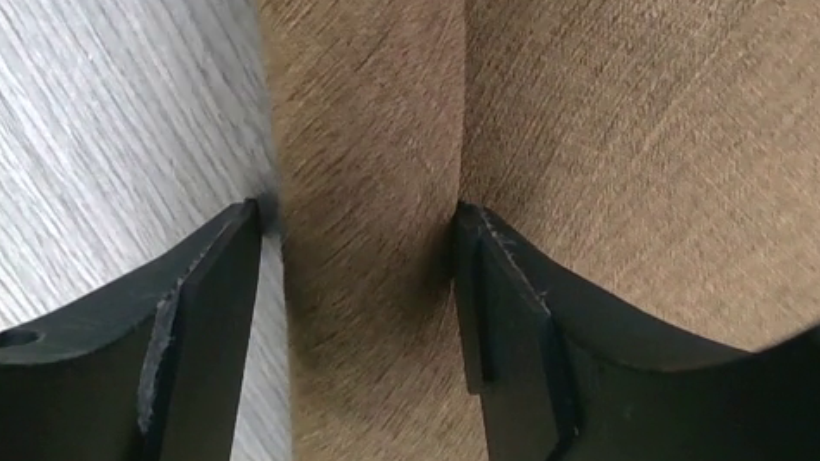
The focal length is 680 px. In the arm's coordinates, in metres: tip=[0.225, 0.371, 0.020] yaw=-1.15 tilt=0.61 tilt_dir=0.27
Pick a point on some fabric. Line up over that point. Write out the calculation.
Fabric: pixel (681, 28)
Spot straight below the gripper: (357, 222)
Offset right in the picture ≈ 0.071 m
Offset up in the picture ≈ 0.042 m
Picture right, in the arm's axes = (cos(yaw), sin(yaw)) = (cos(-1.15), sin(-1.15)) = (0.408, -0.913)
Picture up, in the arm's axes = (-sin(yaw), cos(yaw)) = (0.913, 0.408)
Move = offset right × picture right + offset up × picture up = 0.071 × (0.408, -0.913) + 0.042 × (0.913, 0.408) = (0.067, -0.048) m
Target = tip + move = (0.225, 0.371) + (0.067, -0.048) = (0.292, 0.323) m
Distance to move = √(0.067² + (-0.048)²) = 0.082 m
Lined up already (within 0.02 m)? 0.082 ≥ 0.02, so no
